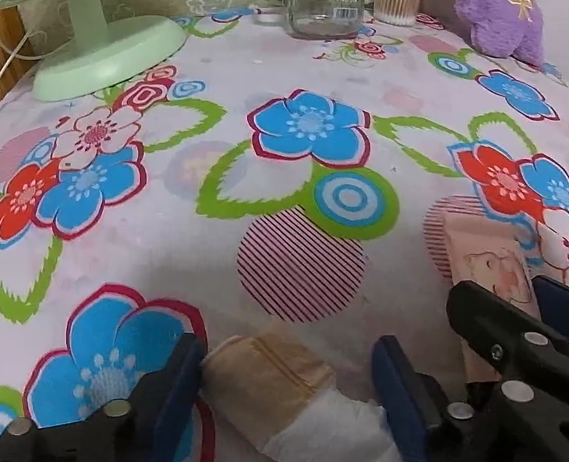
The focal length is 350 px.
Operator: Give the 3D distance separating point <211, 276> and point <475, 378>.
Robot: 4.3 inches
Operator: Give the 3D distance separating point <519, 141> and point <167, 451>.
Robot: 10.6 inches
Operator: Give the 3D distance separating point <275, 380> and point <125, 4>.
Robot: 18.2 inches
Operator: Pick the farther one: point <519, 141> or point <475, 378>.
Robot: point <519, 141>
Operator: How far does point <167, 451> lie from the point of view of this shot?
Robot: 2.7 inches
